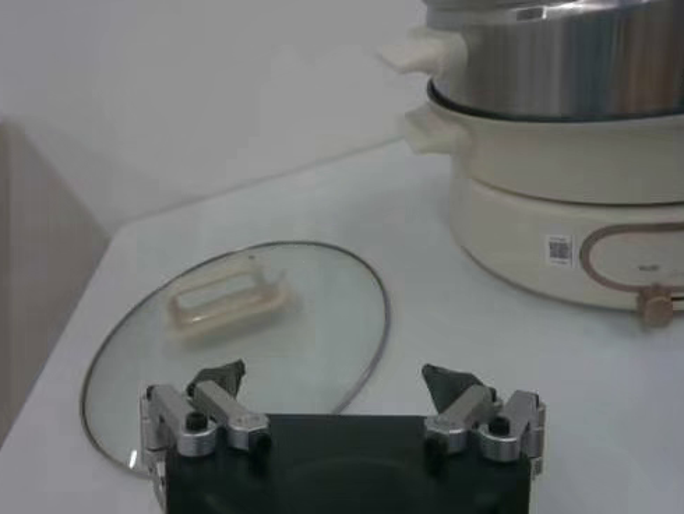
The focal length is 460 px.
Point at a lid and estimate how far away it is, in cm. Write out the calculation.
Pixel: (279, 306)
Edges: (83, 395), (387, 300)
Size in the image = sqrt((387 - 83)**2 + (395 - 300)**2) = 318 px
Physical size ~ 28.0 cm
Distance from the camera = focal length * physical size / size in the image = 460 * 28.0 / 318 = 40.5 cm
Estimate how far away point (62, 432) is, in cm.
37.2
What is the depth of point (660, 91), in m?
0.231
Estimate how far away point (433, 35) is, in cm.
31.1
